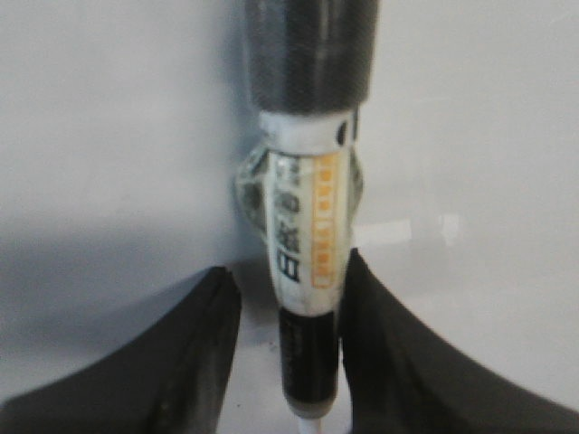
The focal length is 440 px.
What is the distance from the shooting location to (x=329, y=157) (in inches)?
3.17

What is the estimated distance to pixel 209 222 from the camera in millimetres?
114

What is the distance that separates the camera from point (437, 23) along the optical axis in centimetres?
9.4

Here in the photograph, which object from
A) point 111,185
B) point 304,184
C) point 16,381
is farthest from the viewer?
point 16,381

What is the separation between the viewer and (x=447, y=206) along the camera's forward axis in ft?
0.39

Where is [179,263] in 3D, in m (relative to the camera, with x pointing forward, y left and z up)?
(0.119, 0.030, -0.018)

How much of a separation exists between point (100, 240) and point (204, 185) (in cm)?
3.0

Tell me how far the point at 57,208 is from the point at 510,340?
5.76 inches

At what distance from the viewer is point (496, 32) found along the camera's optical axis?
9.8cm

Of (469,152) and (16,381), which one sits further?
(16,381)

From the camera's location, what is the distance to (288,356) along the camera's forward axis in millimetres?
106

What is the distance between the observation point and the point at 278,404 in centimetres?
15.6

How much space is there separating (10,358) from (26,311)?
20 mm

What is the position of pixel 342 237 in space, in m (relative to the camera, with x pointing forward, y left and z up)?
(0.091, -0.011, -0.008)

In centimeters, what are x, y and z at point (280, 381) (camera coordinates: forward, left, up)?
(14.9, 0.3, -6.2)

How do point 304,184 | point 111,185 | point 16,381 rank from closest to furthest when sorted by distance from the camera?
point 304,184 < point 111,185 < point 16,381

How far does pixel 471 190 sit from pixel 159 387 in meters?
0.09

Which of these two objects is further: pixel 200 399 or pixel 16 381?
pixel 16 381

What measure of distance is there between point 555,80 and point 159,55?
0.297 ft

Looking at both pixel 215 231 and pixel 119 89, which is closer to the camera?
pixel 119 89

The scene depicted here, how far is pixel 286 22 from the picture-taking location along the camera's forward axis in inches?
2.77

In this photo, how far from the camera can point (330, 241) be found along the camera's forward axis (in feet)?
0.29

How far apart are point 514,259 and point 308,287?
0.07 metres
